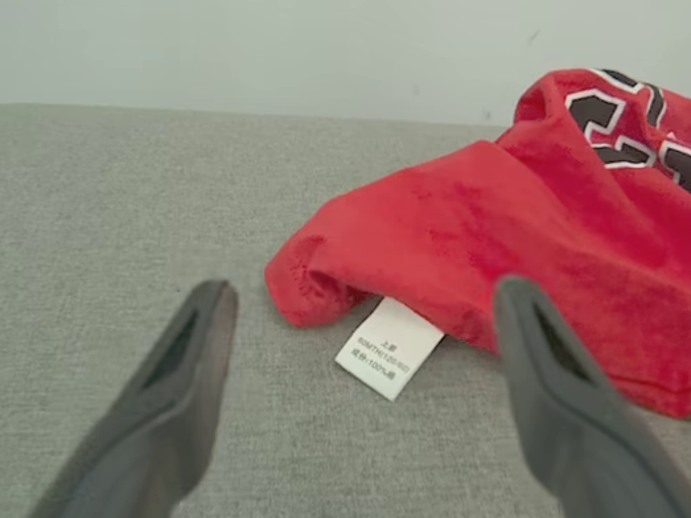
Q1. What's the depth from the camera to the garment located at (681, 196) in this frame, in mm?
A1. about 256 millimeters

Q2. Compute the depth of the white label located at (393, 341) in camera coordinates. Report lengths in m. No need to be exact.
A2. about 0.23 meters

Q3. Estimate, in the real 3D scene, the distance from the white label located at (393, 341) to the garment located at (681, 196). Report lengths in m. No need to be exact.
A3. about 0.13 meters

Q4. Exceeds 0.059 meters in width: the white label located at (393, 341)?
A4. no

